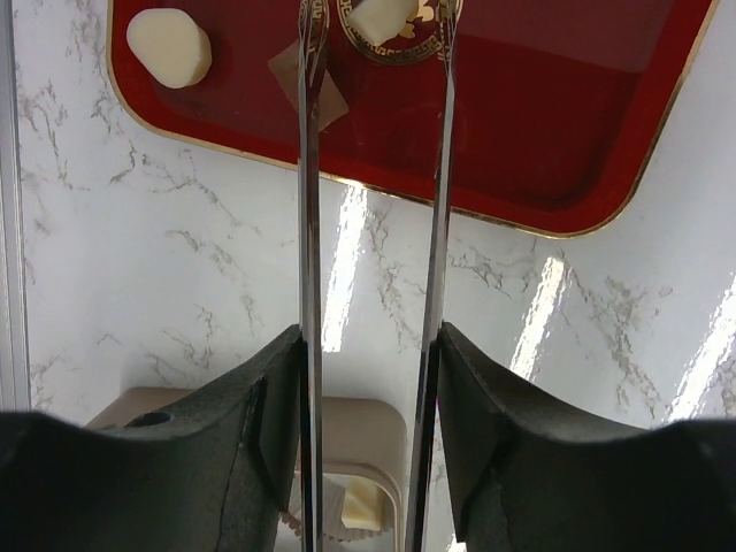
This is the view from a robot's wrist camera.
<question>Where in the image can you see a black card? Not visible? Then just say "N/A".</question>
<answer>N/A</answer>
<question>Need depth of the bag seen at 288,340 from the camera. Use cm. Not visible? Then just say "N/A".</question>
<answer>N/A</answer>
